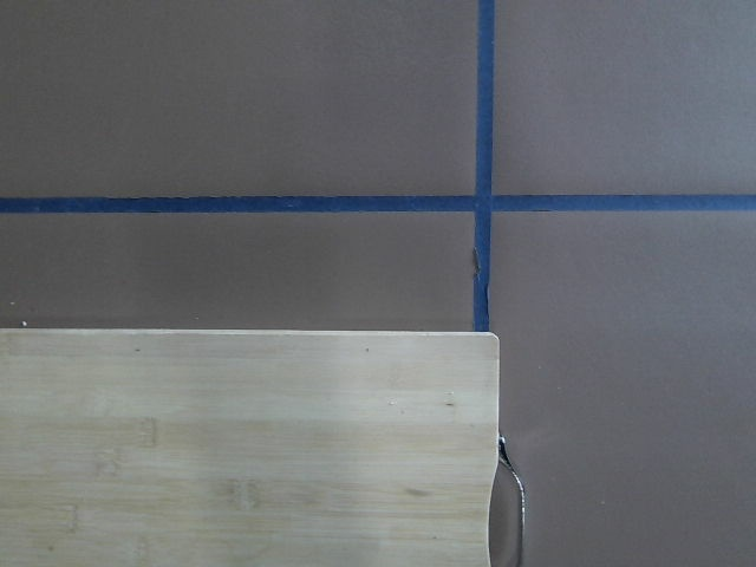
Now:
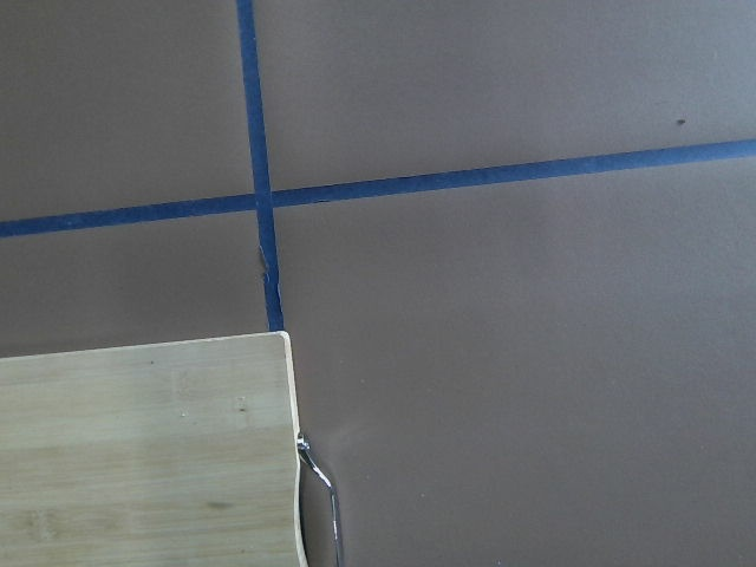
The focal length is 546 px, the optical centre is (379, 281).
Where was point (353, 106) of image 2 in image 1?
[582, 120]
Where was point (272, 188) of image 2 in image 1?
[493, 192]
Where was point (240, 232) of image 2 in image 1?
[456, 231]
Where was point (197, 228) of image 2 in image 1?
[415, 223]
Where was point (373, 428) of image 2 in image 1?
[565, 434]
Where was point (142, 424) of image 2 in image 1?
[350, 408]
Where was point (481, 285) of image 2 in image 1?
[685, 308]
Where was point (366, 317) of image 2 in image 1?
[571, 327]
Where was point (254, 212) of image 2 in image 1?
[472, 213]
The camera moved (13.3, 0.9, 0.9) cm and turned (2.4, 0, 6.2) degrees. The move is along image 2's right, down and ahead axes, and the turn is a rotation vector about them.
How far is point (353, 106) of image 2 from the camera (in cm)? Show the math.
Same point in image 1: (582, 120)
Lens distortion: small
Without the rotation = (582, 120) rotated by (-2.4, 0, -6.2) degrees = (562, 124)
Parallax in x = 562 - 353 = 209 px
Pixels from centre = 562 - 379 = 183 px
Depth = (focal length · move right - pixels from centre · move ahead) / parallax = (546 · 13.3 - 183 · 0.9) / 209 = (7261.8 - 164.7) / 209 = 7097.1 / 209 = 34.0 cm
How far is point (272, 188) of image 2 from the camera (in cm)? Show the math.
Same point in image 1: (493, 192)
Lens distortion: small
Without the rotation = (493, 192) rotated by (-2.4, 0, -6.2) degrees = (483, 204)
Parallax in x = 483 - 272 = 211 px
Pixels from centre = 483 - 379 = 104 px
Depth = (focal length · move right - pixels from centre · move ahead) / parallax = (546 · 13.3 - 104 · 0.9) / 211 = (7261.8 - 93.6) / 211 = 7168.2 / 211 = 34.0 cm
